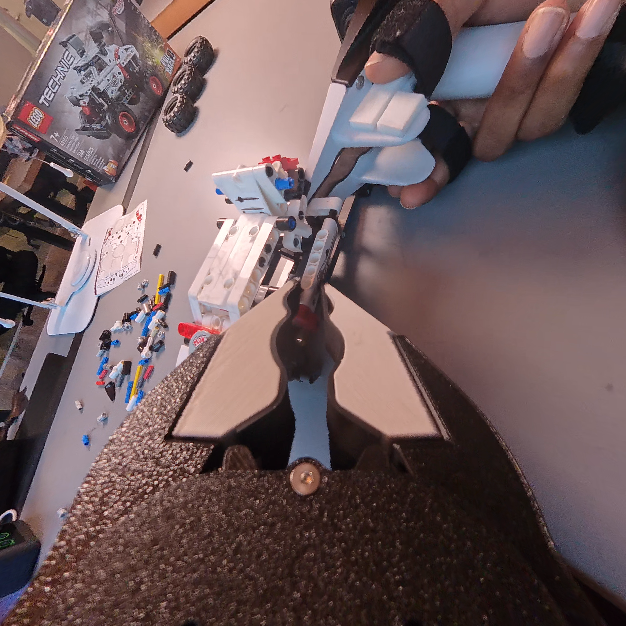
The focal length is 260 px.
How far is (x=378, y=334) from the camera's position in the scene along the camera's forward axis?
0.098 metres

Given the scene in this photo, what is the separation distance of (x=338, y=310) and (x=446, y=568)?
3.22 inches

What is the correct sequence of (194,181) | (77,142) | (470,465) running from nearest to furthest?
(470,465)
(194,181)
(77,142)

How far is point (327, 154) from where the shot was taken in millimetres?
154

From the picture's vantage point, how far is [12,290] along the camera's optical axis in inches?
65.03

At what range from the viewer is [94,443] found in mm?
306

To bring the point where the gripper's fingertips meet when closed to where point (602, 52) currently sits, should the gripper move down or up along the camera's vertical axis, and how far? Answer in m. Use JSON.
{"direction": "up", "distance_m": 0.091}

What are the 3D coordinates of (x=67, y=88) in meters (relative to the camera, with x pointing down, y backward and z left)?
(-0.352, -0.412, 0.386)

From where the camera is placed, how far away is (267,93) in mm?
324

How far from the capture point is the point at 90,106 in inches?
17.19

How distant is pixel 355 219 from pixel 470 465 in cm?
18.8

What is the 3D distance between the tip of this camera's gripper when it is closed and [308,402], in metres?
0.086

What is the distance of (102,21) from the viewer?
40.7 cm

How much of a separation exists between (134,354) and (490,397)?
35.5 cm

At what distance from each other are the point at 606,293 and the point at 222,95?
48.3cm

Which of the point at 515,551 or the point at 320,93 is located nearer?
the point at 515,551

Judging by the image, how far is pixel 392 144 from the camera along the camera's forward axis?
13.5 centimetres

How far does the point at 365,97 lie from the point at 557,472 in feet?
0.680

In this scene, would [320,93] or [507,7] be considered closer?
[507,7]

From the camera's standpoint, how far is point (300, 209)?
144 mm

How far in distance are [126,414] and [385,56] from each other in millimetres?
375

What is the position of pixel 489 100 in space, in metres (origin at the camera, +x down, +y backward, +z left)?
(-0.110, -0.136, -0.091)

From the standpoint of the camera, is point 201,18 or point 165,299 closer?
point 165,299

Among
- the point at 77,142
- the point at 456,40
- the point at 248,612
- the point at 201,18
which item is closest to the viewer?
the point at 248,612

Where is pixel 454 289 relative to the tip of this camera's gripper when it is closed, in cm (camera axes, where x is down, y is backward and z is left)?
(0.0, -0.8, -8.7)

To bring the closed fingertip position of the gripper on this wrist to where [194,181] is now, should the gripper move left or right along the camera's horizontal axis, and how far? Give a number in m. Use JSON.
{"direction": "left", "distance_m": 0.160}

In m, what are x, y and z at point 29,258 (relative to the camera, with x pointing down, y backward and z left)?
(-0.356, -1.700, 1.835)
